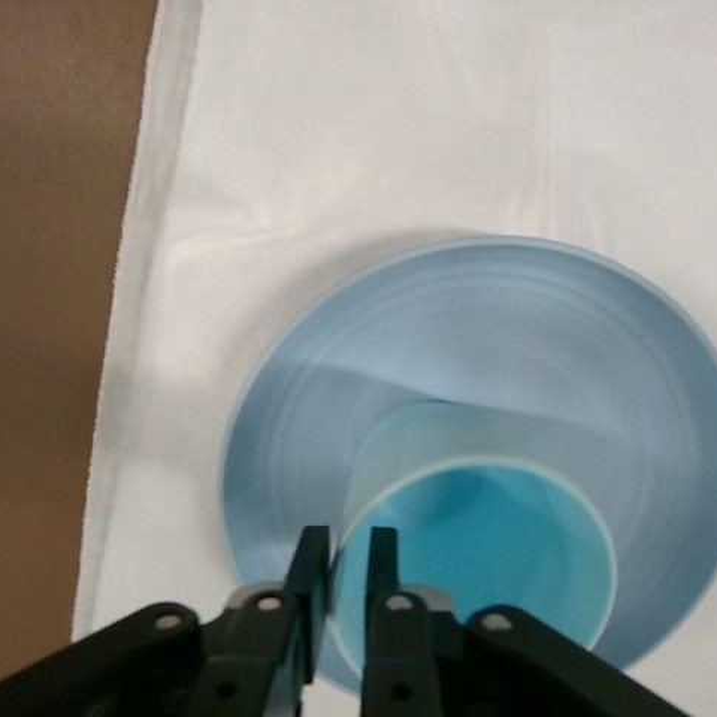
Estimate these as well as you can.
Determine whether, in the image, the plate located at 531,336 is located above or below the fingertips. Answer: Above.
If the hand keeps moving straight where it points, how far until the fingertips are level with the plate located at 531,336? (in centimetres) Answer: Roughly 6.4cm.
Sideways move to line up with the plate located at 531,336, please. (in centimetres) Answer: Right by 6.6cm.
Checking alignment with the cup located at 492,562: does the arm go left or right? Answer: Right.
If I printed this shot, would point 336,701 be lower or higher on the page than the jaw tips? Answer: Lower.
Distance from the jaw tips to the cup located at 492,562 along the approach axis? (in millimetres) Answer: Roughly 36mm.
